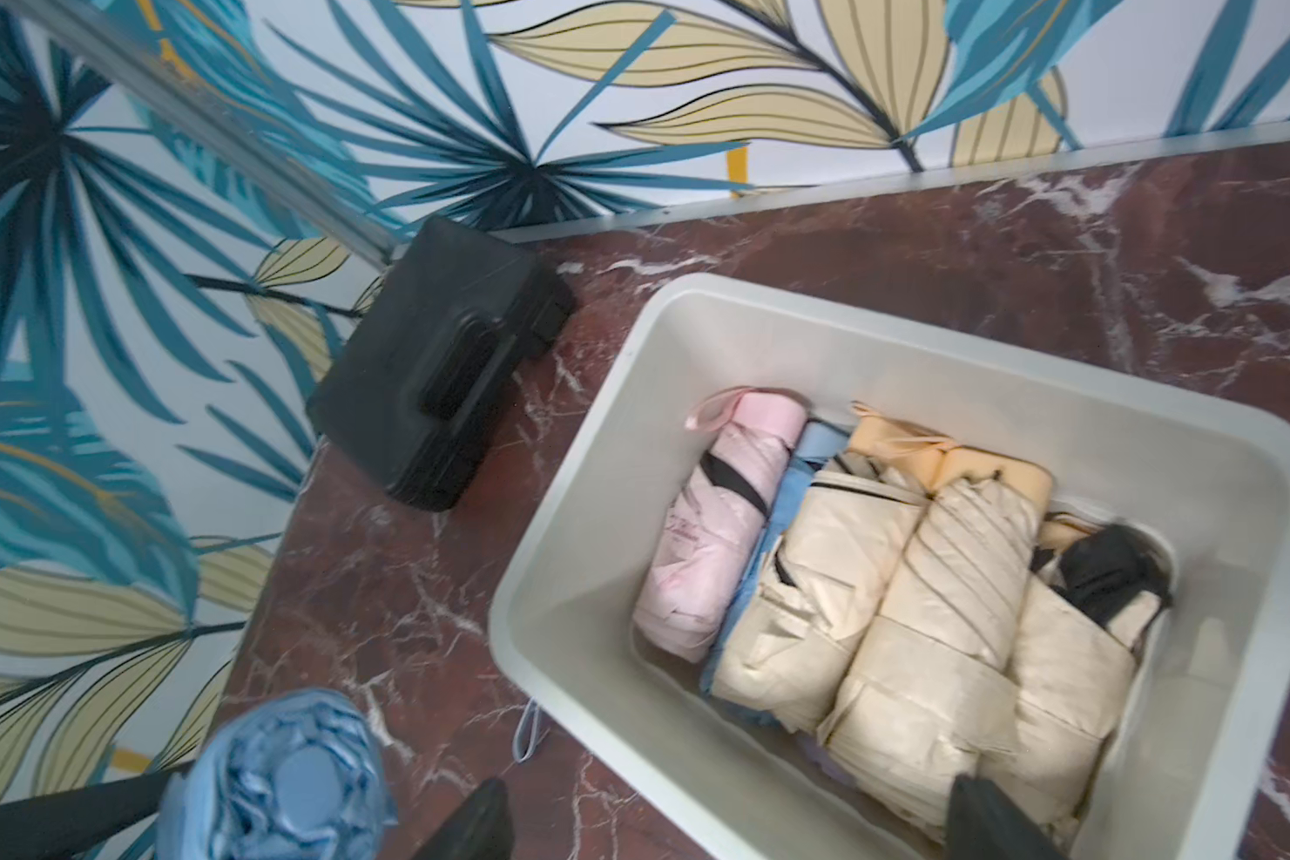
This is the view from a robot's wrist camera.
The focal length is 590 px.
- Quick one: depth of the pink umbrella? (in mm)
- 340 mm
- The pink umbrella — how wide is it in reality? (in mm)
- 58 mm
- Longest visible extent of the pink umbrella? (in mm)
- 156 mm
